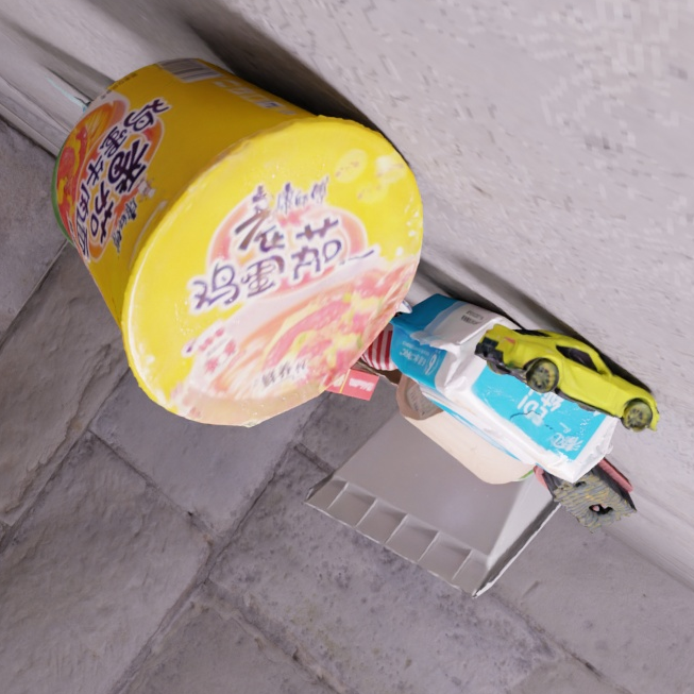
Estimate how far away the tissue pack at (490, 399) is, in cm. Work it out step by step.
Edge pixels: (413, 307), (589, 470)
Real size ≈ 15.1 cm
Apparent size = sqrt((589 - 413)^2 + (470 - 307)^2) = 240 px
Focal length ≈ 980 px
Distance from the camera = focal length * real size / apparent size = 980 * 15.1 / 240 = 61.7 cm
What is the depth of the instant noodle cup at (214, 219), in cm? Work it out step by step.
Edge pixels: (58, 222), (423, 222)
Real size ≈ 15.7 cm
Apparent size = 423 - 58 = 365 px
Distance from the camera = focal length * real size / apparent size = 980 * 15.7 / 365 = 42.2 cm
